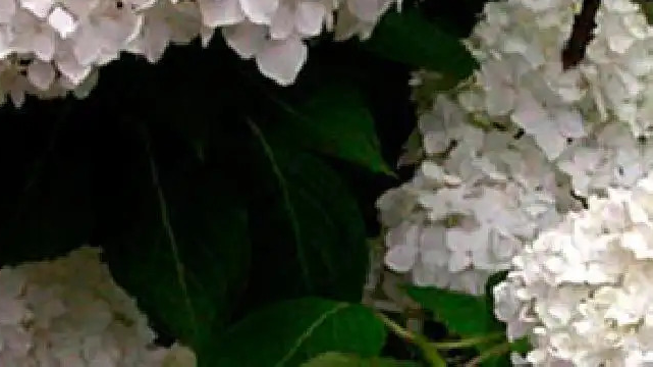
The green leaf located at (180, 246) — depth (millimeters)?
around 997 mm
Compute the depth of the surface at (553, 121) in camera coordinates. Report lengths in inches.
around 44.0 in
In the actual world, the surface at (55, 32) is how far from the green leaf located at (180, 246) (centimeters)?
around 12.5 cm
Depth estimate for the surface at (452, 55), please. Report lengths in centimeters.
around 105.5 cm
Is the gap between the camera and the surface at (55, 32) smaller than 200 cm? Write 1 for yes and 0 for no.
1
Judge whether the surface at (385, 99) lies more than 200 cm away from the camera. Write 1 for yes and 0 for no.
0
